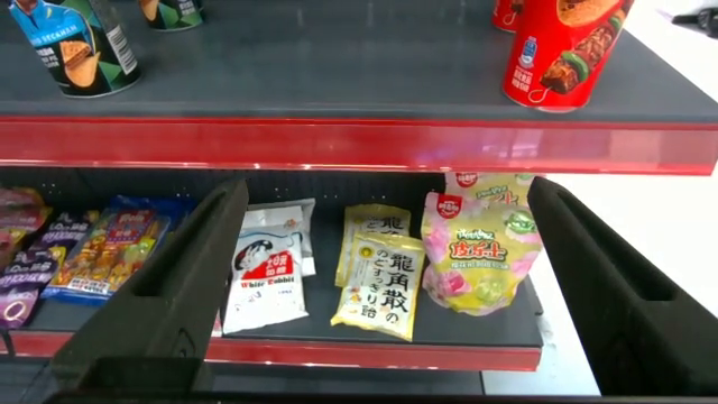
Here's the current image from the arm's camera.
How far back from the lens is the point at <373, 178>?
Depth: 74.4 cm.

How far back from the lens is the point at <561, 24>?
Depth: 23.4 cm.

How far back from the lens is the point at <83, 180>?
Depth: 77.7 cm.

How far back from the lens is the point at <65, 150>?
Depth: 28.7 cm.

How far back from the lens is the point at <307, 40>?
Depth: 38.4 cm.

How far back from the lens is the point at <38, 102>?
Depth: 30.6 cm.

